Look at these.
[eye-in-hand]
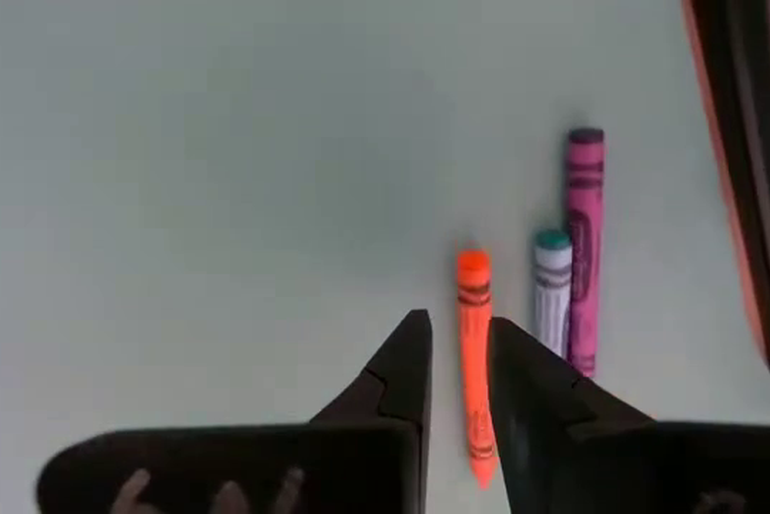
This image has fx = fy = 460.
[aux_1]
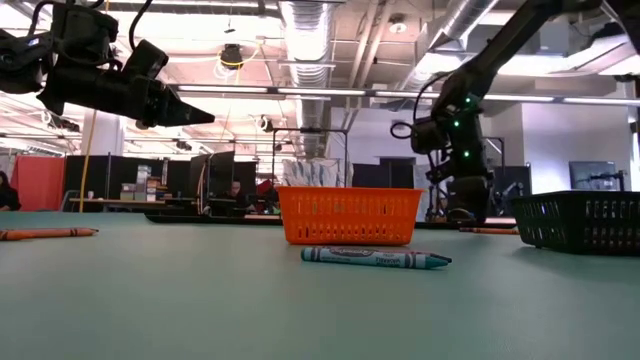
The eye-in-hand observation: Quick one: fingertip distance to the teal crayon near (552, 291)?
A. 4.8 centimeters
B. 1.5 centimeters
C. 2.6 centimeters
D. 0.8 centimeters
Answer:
A
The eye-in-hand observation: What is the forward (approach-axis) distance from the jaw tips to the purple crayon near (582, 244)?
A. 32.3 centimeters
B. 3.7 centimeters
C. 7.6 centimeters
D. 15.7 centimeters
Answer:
B
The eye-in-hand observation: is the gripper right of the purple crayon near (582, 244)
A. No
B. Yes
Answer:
A
